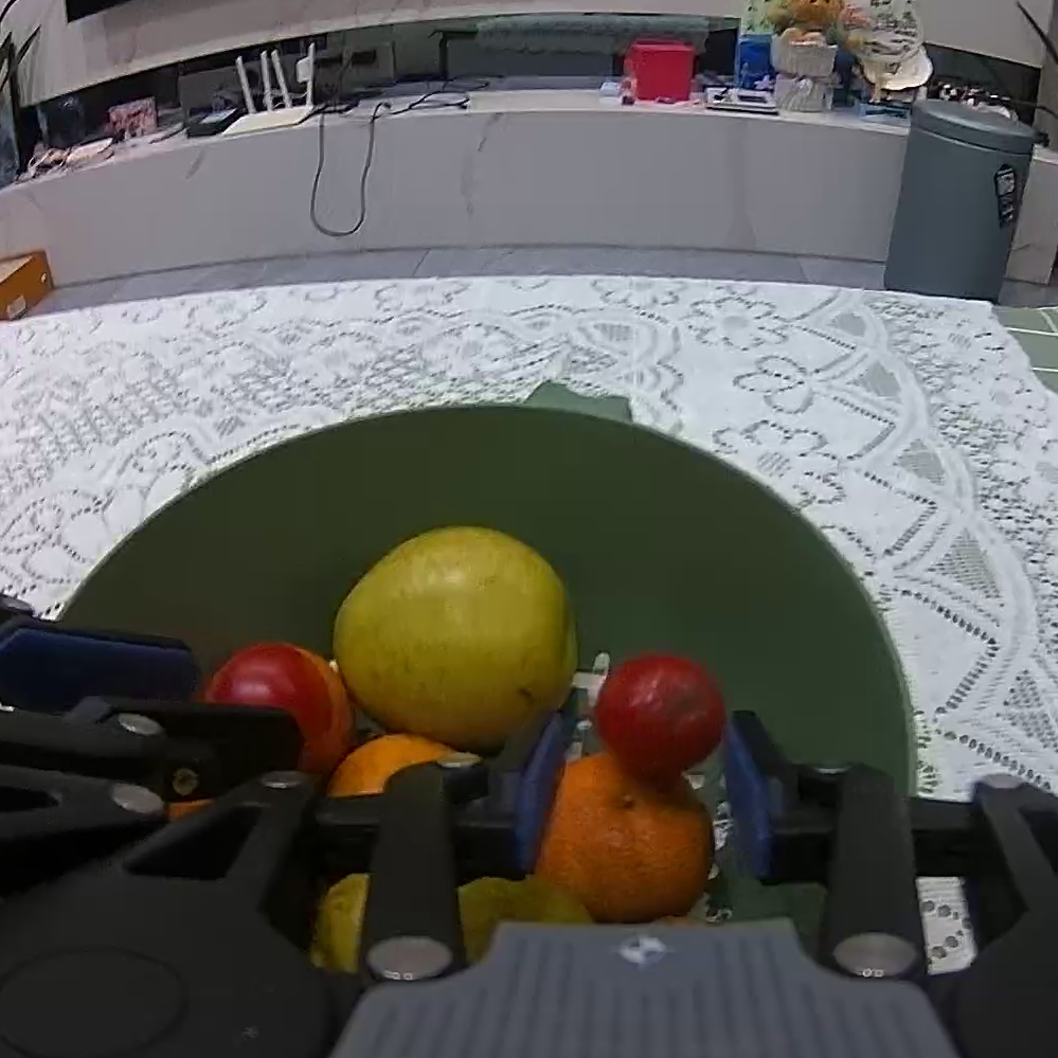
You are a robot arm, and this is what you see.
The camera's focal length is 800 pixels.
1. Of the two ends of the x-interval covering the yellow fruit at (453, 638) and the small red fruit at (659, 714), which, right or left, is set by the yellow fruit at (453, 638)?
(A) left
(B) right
(A)
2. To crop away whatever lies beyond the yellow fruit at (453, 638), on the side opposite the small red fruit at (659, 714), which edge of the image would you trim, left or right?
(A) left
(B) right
(A)
